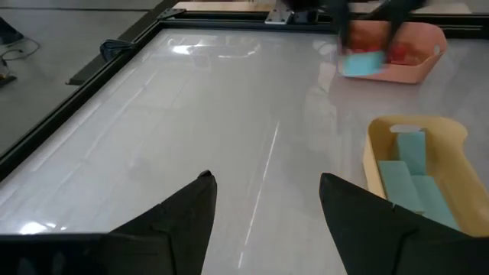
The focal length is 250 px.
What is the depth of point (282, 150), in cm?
33.5
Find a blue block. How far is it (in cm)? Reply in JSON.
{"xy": [411, 145], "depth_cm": 27.3}
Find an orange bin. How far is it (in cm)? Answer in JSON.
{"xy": [420, 34], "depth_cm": 41.0}
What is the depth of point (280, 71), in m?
0.46
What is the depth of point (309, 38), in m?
0.52
